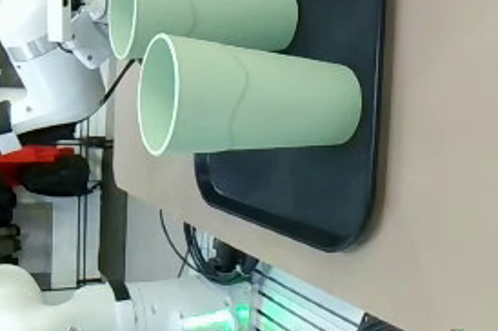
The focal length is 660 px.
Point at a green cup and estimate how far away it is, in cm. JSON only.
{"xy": [211, 97], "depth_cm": 44.1}
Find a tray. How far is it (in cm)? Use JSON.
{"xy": [311, 195], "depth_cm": 57.4}
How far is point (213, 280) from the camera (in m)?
1.009
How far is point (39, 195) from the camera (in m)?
4.228
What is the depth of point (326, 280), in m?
0.556
